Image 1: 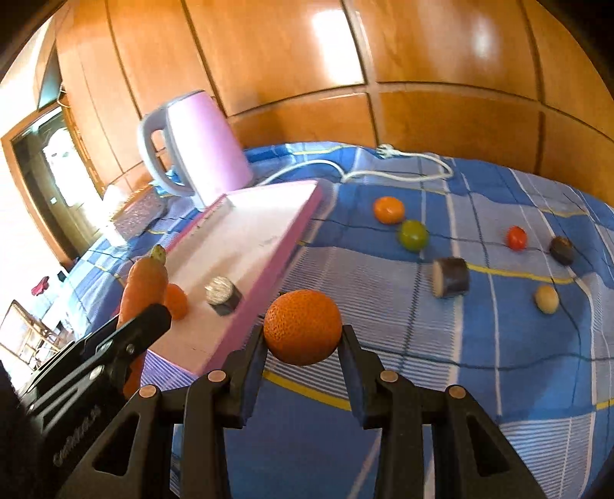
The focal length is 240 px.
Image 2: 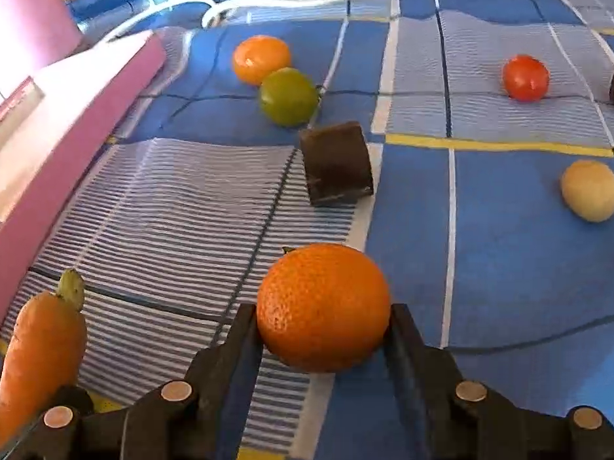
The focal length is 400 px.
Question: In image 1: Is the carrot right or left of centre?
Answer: Left

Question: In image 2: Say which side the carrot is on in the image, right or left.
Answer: Left

